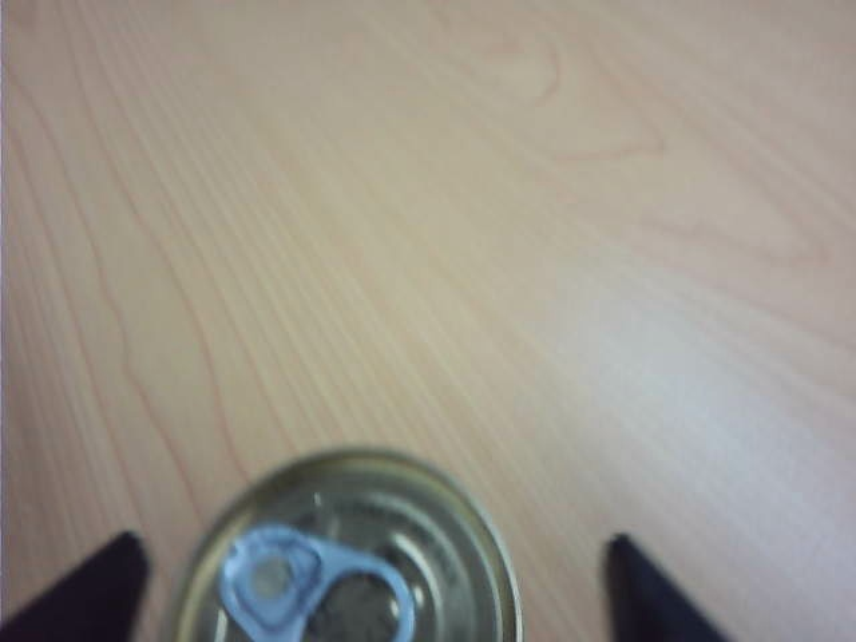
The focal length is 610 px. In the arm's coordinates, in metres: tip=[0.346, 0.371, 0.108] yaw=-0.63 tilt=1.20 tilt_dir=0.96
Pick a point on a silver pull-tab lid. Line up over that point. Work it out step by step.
Silver pull-tab lid: pixel (355, 563)
Where the gripper would land: (401, 615)
Gap right in the image: about -0.011 m
Gap up in the image: about 0.010 m
Image right, in the arm's axes = (cos(yaw), sin(yaw)) = (cos(-0.63), sin(-0.63)) = (0.808, -0.589)
Image up, in the arm's axes = (-sin(yaw), cos(yaw)) = (0.589, 0.808)
Move = gap right * image right + gap up * image up = -0.011 * (0.808, -0.589) + 0.010 * (0.589, 0.808) = (-0.003, 0.015) m
Goal = tip + move = (0.346, 0.371) + (-0.003, 0.015) = (0.343, 0.386) m
Distance to move = sqrt((-0.003)^2 + 0.015^2) = 0.015 m
Lined up before the move (within 0.02 m)? 0.015 < 0.02, so yes
